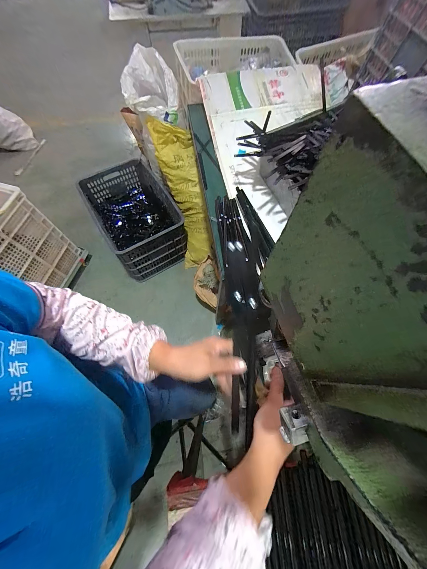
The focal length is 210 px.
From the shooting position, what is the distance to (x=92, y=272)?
1.57 meters

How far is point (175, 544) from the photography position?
9.34 inches

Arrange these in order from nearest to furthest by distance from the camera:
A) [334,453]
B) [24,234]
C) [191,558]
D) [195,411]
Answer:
[334,453], [191,558], [195,411], [24,234]

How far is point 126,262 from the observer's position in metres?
1.24

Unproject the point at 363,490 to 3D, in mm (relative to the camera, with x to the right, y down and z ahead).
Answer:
(79, 108, 111)

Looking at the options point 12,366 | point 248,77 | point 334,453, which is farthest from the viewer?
point 248,77

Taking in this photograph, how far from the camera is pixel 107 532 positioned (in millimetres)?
235

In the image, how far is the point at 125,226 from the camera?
1433 millimetres

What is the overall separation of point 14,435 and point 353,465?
0.807 ft

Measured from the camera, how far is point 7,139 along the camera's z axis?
1842mm

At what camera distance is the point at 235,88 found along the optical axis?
1.06m

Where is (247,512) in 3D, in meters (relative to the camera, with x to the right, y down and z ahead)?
(0.038, 0.255, 0.236)

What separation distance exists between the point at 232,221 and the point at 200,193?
1.978 feet

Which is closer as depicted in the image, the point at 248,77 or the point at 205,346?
the point at 205,346

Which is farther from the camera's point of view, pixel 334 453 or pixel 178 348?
pixel 178 348

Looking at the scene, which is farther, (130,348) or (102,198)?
(102,198)

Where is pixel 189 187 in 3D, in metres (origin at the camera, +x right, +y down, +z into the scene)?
(-0.147, -0.595, 1.294)

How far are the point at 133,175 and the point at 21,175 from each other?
124.8 centimetres

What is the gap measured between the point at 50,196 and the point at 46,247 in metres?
1.22

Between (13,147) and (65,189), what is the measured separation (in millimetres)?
482

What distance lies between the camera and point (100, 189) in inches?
59.76

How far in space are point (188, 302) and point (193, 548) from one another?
1285mm

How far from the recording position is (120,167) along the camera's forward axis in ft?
4.93
